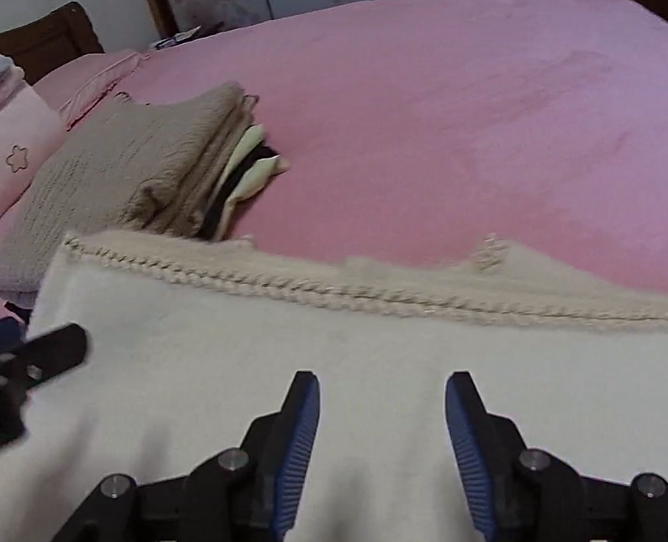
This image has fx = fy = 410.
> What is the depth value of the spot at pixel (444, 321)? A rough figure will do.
24 cm
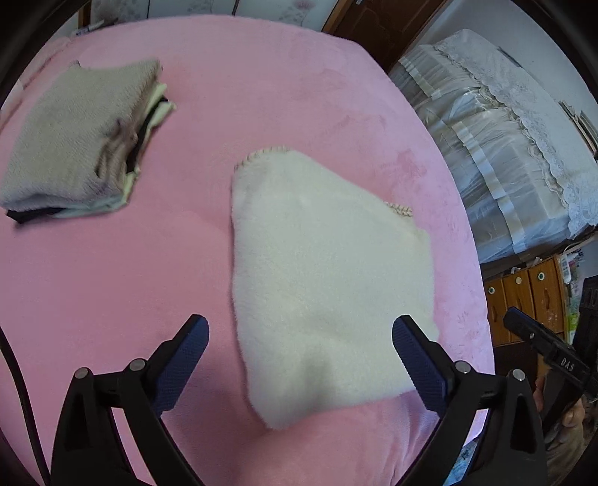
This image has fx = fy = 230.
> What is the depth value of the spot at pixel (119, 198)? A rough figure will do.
23 cm
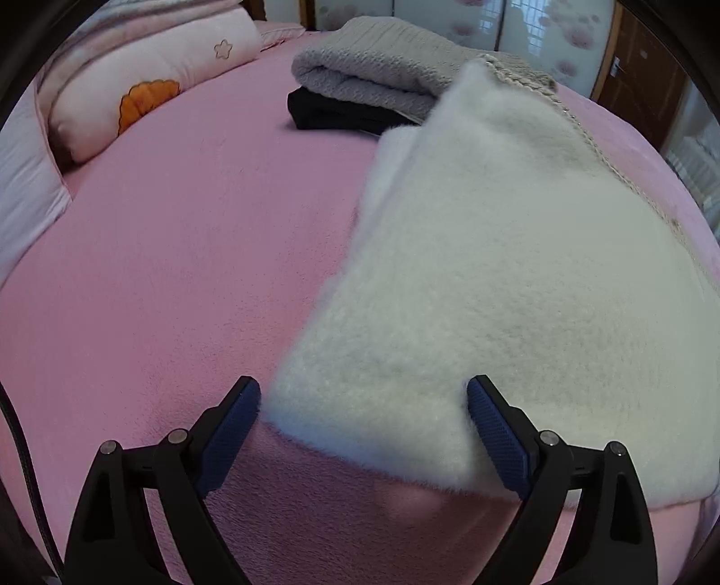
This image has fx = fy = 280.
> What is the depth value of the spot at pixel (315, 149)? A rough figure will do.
21 cm
